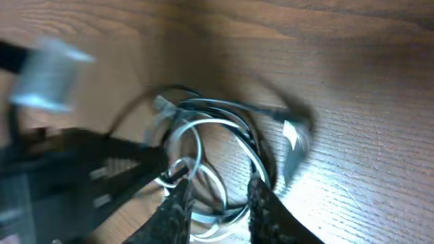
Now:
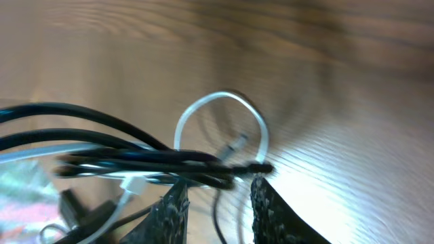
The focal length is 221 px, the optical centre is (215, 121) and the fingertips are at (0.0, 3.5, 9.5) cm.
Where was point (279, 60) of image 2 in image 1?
[237, 42]
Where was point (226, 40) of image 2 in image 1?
[180, 27]
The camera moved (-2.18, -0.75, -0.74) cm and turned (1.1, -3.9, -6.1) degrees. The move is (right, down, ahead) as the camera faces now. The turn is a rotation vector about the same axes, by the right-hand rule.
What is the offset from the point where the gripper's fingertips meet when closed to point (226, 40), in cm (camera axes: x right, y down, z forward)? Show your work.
Same point in image 1: (180, 27)
Lens distortion: small
Without the rotation = (180, 27) rotated by (-1.1, 3.9, 6.1) degrees = (205, 30)
Shift in x = 205 - 226 = -21 px
Pixels from centre = 205 - 215 = -10 px
Depth = (focal length * move right - pixels from centre * move ahead) / shift = (221 * (-2.18) - (-10) * (-0.74)) / (-21) = (-481.78 - 7.4) / (-21) = -489.18 / (-21) = 23.3 cm
Right of the camera = (x - centre x) * depth / focal length = (226 - 215) * 23.3 / 221 = 1.2 cm
Down from the camera = (y - centre y) * depth / focal length = (40 - 121) * 23.3 / 221 = -8.5 cm
From the fingertips = (right, down, depth) - fingertips = (1.2, -8.5, 23.3) - (0.0, 3.5, 9.5) = (1.2, -12.0, 13.8) cm
Would closing now pinch that exact spot? no
